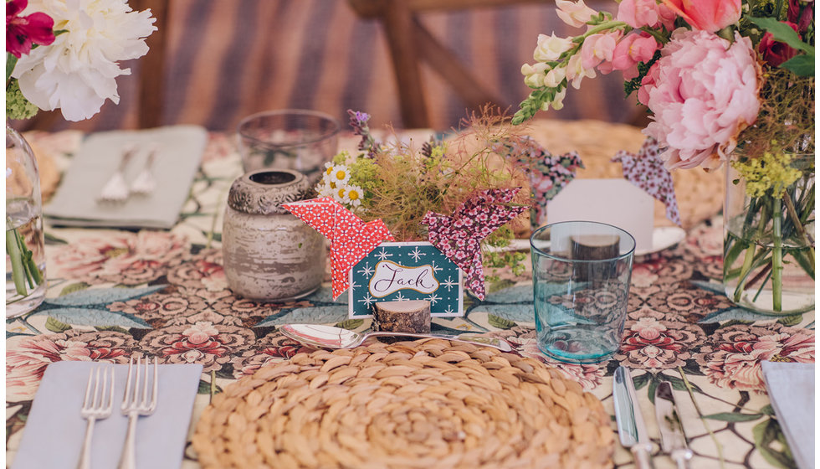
* **depth of the folded napkin at x=106, y=162 (inches):** 55.3
* **the silver spoon at x=356, y=337 ↔ the glass bud vase at x=23, y=229 distance (inches):** 12.9
* **the glass bud vase at x=23, y=229 len (inches):** 6.5
* **the silver spoon at x=356, y=337 depth from viewpoint (inches):** 41.2
* **range to the glass bud vase at x=23, y=229 (inches):** 43.0
* **the silver spoon at x=356, y=337 real-world length (inches):** 8.0
